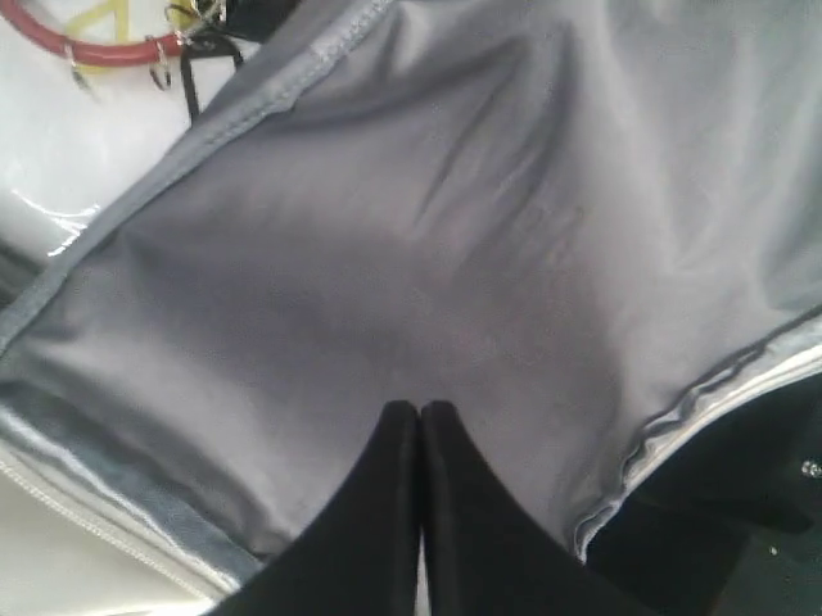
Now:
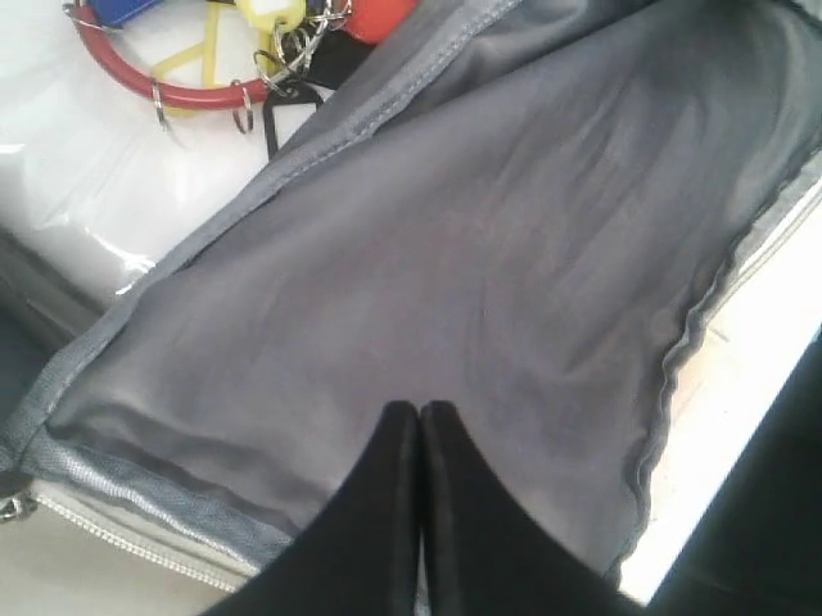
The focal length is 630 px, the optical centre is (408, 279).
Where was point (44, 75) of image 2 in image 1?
out of view
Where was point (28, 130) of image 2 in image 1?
out of view
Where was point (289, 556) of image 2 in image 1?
on the gripper
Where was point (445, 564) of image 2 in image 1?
on the gripper
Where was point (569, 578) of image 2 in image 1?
on the gripper
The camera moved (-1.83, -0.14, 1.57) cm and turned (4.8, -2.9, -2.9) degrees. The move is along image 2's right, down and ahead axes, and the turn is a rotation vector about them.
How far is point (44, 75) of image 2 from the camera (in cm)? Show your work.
Same point in image 1: out of view, so can't triangulate
Estimated depth ≈ 26.9 cm
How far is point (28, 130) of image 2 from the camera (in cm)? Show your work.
Same point in image 1: out of view, so can't triangulate
Estimated depth ≈ 26.8 cm
